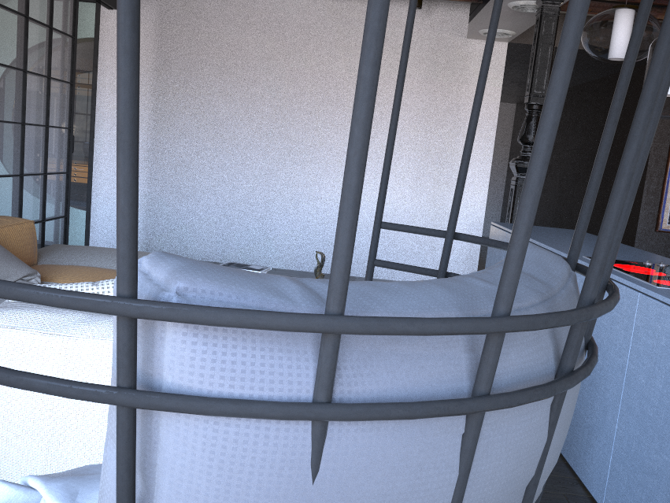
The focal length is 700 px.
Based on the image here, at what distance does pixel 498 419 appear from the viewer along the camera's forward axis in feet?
1.68

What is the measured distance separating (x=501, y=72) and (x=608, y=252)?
6.64 meters

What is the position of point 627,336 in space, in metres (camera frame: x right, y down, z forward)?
(1.03, 0.30, 2.49)

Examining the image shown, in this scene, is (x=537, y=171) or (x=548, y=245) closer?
(x=537, y=171)

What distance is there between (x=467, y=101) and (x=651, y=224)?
7.22ft

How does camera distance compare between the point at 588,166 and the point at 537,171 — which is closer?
the point at 537,171

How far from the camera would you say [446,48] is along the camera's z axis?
22.2 feet

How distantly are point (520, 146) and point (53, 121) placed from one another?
8416 millimetres

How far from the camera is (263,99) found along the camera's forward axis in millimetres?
6864

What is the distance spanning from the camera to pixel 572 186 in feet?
29.7

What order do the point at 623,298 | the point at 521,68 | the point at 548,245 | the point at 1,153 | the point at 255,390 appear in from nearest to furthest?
the point at 255,390
the point at 623,298
the point at 548,245
the point at 1,153
the point at 521,68

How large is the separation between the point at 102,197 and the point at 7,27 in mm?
2519

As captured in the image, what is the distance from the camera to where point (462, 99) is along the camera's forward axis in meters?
6.84

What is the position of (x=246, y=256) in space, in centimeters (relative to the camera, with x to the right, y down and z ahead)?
(-90, 5, 708)

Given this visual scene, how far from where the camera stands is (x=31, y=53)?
5.09 meters

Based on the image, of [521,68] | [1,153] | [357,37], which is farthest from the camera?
[521,68]

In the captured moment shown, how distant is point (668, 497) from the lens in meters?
2.08

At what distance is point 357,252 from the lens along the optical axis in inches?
278

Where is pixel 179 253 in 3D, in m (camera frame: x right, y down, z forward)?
(-1.59, 0.02, 7.08)

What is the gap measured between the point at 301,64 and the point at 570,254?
6334 millimetres

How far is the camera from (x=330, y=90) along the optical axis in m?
6.85

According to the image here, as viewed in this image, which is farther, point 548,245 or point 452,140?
point 452,140

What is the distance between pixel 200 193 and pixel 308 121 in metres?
1.29
